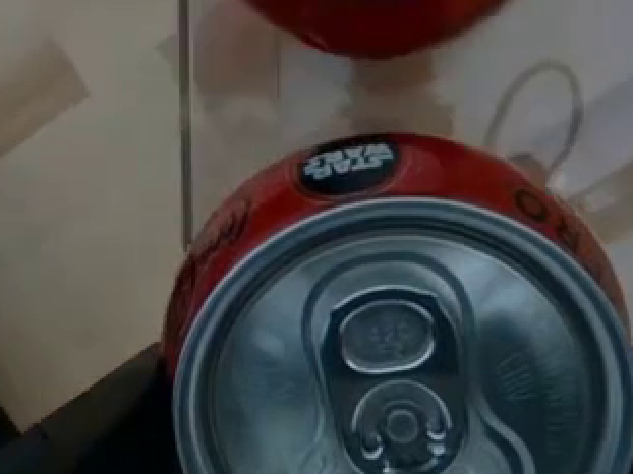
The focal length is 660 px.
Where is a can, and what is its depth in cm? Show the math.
Location: (397, 346)
Opposite edges: (174, 409), (629, 344)
Span in the image = sqrt((629 - 174)**2 + (409 - 344)**2) = 460 px
Real span ~ 5.3 cm
Depth = focal length * real span / span in the image = 660 * 5.3 / 460 = 7.6 cm
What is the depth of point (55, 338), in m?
0.250
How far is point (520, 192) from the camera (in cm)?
7.6
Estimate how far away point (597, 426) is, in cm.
7.4
